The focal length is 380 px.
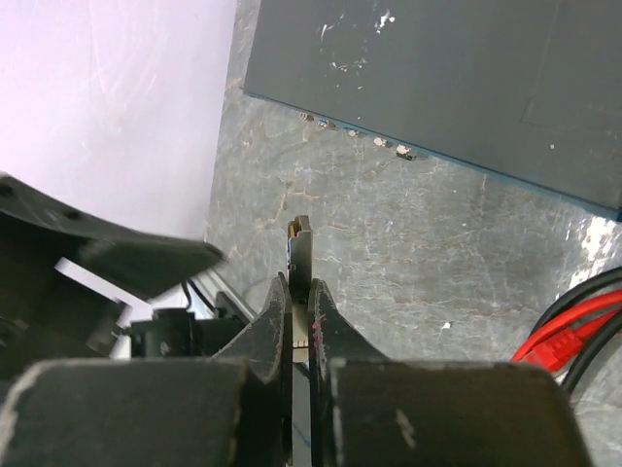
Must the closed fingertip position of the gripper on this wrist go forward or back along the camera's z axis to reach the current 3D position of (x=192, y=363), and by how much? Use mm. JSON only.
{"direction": "back", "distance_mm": 114}

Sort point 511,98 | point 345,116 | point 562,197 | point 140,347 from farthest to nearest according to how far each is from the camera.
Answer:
1. point 140,347
2. point 345,116
3. point 511,98
4. point 562,197

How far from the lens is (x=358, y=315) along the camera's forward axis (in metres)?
0.353

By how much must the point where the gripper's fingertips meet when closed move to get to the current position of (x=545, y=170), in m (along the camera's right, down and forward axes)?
(0.116, -0.051, 0.032)

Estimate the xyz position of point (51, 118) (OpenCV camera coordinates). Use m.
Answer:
(-0.423, -0.191, 0.619)

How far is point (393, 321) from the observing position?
0.316 metres

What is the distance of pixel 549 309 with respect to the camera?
211mm

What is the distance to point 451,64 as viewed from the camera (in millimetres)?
228

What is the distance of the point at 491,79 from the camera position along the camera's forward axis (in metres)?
0.207

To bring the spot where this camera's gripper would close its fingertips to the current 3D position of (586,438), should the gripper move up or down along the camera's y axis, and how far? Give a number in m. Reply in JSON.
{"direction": "down", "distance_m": 0.087}

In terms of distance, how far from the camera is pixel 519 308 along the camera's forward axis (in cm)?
23.1

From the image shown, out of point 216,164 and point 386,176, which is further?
point 216,164

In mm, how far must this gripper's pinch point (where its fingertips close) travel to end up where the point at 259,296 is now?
384

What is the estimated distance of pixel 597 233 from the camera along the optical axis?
198mm

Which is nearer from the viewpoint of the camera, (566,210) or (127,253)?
(127,253)

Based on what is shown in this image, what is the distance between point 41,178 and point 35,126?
0.084 metres

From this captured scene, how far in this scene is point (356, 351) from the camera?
0.080 meters

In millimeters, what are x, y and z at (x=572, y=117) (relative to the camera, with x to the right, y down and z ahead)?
(121, -54, 172)

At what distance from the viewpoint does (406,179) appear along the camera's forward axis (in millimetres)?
311

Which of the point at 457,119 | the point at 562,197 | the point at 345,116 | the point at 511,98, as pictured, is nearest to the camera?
the point at 562,197

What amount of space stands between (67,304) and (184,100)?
0.599 meters

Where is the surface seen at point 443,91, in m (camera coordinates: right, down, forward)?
(0.083, -0.088, 0.233)

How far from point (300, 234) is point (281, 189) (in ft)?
1.188

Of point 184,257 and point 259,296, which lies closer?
point 184,257

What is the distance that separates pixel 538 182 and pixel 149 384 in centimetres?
20.0

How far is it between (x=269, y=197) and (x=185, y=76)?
35.6 cm

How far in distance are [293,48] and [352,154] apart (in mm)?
128
